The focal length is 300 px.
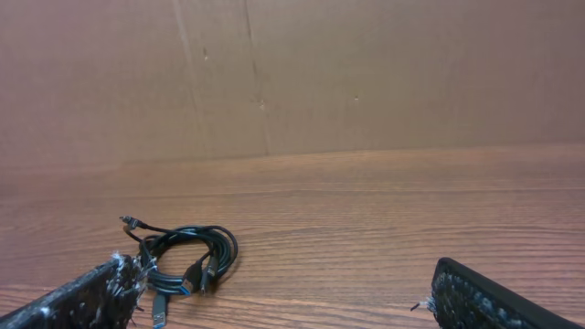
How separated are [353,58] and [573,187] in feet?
1.281

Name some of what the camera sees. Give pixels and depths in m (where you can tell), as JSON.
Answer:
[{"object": "brown cardboard wall", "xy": [366, 73], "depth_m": 0.559}, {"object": "cables", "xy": [187, 260]}]

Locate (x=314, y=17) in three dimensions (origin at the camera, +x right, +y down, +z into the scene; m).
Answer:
(0.045, -0.263, 0.534)

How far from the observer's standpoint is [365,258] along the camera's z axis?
13.71 inches

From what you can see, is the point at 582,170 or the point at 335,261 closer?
the point at 335,261

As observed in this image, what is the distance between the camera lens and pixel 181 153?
70.1 centimetres

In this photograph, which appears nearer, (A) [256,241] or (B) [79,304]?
(B) [79,304]

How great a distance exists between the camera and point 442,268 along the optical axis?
91 millimetres

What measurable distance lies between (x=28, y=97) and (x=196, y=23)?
18.93 inches

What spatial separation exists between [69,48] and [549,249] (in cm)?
89.4

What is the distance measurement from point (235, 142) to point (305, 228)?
321 millimetres

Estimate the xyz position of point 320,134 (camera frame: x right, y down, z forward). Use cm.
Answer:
(6.4, -6.0, 62.5)

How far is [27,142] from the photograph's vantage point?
2.511ft

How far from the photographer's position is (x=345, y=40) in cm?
54.1

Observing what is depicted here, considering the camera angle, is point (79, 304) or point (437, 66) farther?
point (437, 66)

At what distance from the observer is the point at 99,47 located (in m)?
0.624

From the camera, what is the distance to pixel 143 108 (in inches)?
26.26

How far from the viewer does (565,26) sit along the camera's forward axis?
47.9 cm
